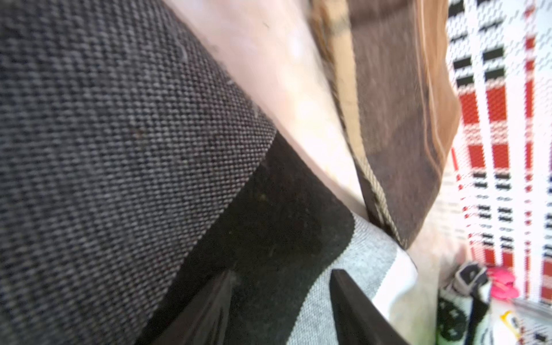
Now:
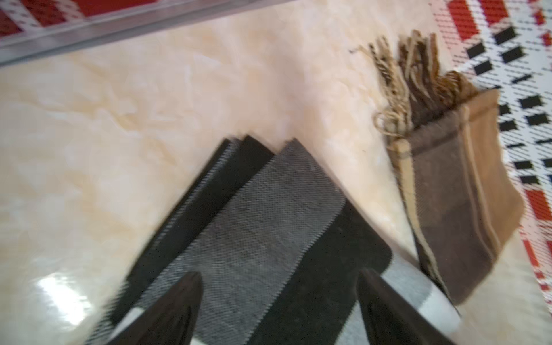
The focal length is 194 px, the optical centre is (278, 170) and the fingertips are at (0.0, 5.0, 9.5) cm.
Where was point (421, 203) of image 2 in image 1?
[367, 116]
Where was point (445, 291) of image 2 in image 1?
[395, 234]
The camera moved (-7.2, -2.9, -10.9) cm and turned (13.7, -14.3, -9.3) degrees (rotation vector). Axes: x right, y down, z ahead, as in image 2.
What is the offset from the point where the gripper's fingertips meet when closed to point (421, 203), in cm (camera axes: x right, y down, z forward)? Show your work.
Match in image 1: (367, 116)
Lens distortion: small, but non-square pixels can throw off triangulation
Depth by eye ≈ 23.9 cm
Right of the camera ≈ 17.7 cm
Down from the camera ≈ 3.8 cm
Offset = (right, down, depth) - fingertips = (17.7, 3.8, 23.9) - (0.0, 5.0, 9.5) = (17.7, -1.2, 14.4) cm
Between the fingers? no
